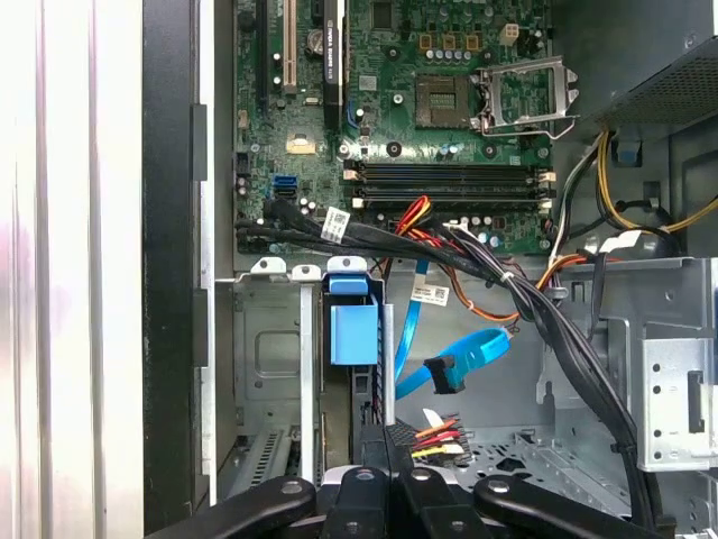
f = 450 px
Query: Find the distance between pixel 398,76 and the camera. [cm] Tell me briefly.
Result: The camera is 34.4 centimeters from pixel 398,76.
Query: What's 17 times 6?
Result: 102
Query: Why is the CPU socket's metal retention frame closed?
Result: It isn't, it's swung open.
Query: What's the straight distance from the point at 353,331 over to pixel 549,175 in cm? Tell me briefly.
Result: It comes to 22.0 centimeters.
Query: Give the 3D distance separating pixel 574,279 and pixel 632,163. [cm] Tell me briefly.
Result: They're about 12.9 centimeters apart.
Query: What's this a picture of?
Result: The inside of an opened desktop PC, with a robot gripper reaching in from the bottom.
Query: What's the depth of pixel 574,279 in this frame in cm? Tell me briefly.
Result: Roughly 31.6 centimeters.
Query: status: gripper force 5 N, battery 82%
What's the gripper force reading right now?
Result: 5 N
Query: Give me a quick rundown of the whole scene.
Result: An open desktop computer case is seen from the wrist camera, with a green circuit board at the top and bare metal bays below. Black, blue and multicoloured cables run across the middle. Black gripper parts reach in from the bottom edge, and a ribbed pale surface is on the left.
